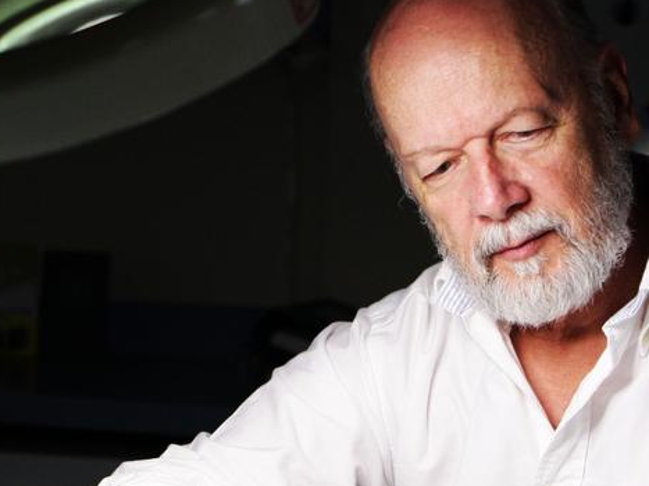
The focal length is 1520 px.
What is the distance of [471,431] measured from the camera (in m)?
1.46

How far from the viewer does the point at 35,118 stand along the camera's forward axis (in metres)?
0.81

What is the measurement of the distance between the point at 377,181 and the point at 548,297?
1720 mm

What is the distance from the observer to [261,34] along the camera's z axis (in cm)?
81

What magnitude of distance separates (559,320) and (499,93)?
23 centimetres

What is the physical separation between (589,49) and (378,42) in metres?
0.21

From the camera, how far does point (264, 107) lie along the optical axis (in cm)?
324

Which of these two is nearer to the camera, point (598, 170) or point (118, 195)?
point (598, 170)

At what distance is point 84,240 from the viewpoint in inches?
131

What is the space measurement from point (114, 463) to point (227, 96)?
3.50 ft

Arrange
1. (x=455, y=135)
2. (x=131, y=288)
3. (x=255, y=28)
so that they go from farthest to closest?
1. (x=131, y=288)
2. (x=455, y=135)
3. (x=255, y=28)

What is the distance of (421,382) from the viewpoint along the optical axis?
1.51 metres

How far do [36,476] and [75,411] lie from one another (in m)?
0.13

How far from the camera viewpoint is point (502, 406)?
145 centimetres

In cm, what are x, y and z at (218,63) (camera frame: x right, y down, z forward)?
(-6, -9, 80)

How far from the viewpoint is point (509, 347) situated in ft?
4.86

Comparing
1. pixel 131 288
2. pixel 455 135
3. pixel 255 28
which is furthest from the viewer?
pixel 131 288

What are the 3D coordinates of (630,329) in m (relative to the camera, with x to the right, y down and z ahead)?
(0.28, 0.08, 1.39)

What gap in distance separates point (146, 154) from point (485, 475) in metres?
1.97

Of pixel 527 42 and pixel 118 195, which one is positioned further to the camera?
pixel 118 195

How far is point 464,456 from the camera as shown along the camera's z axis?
146 centimetres

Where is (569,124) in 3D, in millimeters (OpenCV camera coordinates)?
(227, -110, 1435)
